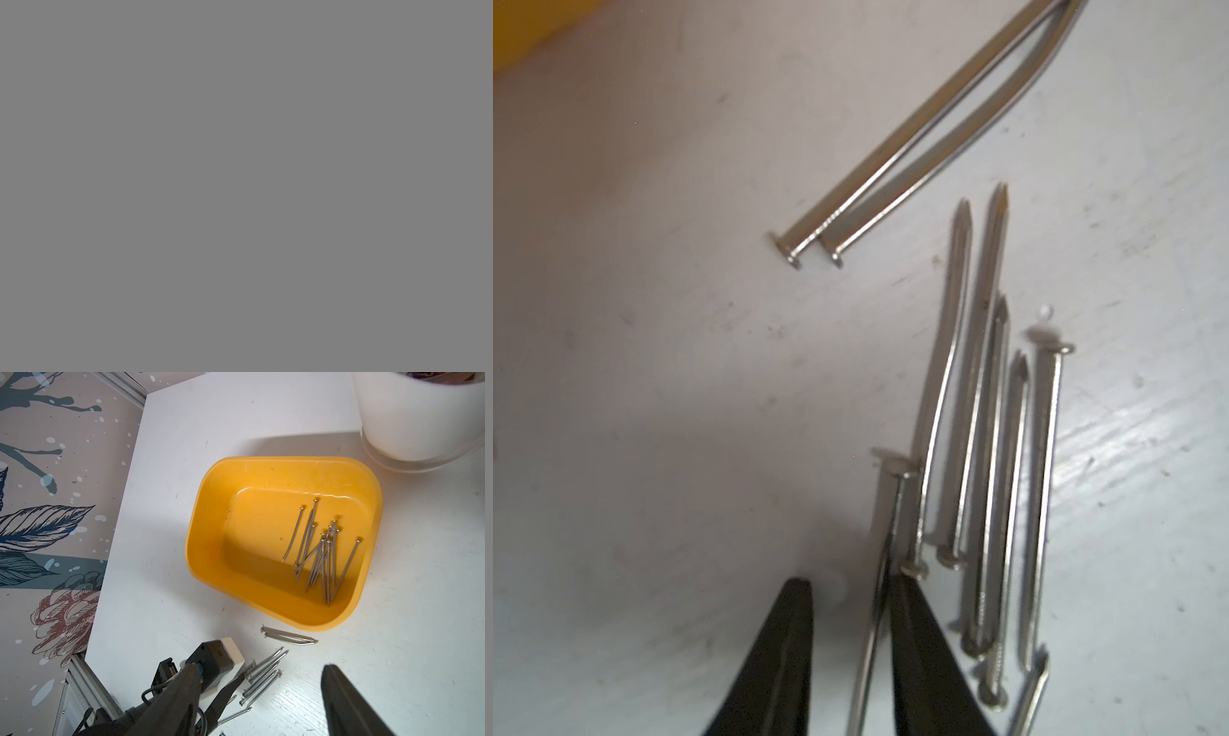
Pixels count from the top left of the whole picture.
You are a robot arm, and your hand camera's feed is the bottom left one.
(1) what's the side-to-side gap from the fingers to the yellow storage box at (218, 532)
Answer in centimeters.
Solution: left by 7.0
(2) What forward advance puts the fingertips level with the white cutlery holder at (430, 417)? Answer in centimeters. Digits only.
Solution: 11.6
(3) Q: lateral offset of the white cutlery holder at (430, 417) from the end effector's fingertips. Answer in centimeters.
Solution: right by 12.2
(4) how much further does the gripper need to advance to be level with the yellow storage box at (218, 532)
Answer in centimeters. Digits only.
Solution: 26.7
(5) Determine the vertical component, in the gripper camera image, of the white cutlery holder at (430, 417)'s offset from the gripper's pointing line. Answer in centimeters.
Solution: up by 10.2
